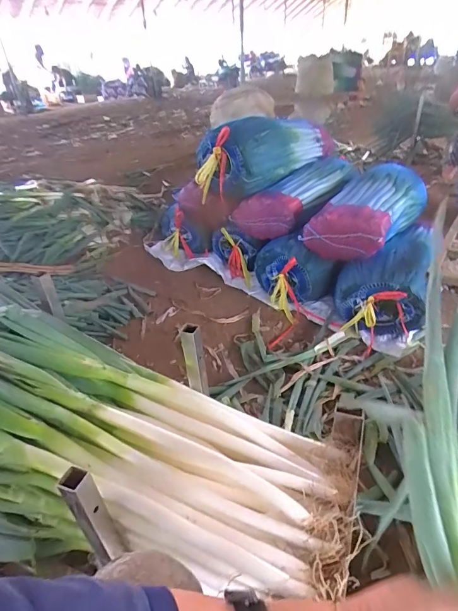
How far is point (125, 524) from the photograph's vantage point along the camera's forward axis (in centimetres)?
46.2

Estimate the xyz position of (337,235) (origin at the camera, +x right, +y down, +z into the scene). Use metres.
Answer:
(0.359, -0.232, 1.237)

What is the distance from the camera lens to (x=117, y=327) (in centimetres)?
134.6

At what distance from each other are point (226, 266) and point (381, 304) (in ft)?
2.311

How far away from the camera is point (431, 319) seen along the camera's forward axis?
0.448 meters

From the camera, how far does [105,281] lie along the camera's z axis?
5.290 feet

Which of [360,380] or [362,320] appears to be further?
[362,320]

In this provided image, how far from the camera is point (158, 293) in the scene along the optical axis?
5.225 feet

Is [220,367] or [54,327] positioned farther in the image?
[220,367]

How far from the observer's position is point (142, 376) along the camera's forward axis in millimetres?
651

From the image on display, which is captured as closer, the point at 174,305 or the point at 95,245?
the point at 174,305

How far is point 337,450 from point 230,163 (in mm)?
1145

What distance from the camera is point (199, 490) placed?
483mm

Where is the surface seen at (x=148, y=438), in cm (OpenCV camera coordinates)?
(-11.4, 19.0, 52.9)

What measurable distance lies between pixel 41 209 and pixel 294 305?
127.8cm

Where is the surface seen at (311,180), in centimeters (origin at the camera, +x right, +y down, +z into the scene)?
(33.8, -51.2, 153.0)

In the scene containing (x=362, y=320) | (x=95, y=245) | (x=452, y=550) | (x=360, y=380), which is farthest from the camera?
(x=95, y=245)

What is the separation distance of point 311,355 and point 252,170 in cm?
71.5

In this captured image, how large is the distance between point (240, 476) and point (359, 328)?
87.7 cm

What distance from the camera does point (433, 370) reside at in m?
0.388

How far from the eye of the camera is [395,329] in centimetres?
123.4

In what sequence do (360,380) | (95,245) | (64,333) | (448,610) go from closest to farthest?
(448,610)
(64,333)
(360,380)
(95,245)

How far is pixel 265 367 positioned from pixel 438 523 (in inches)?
33.31
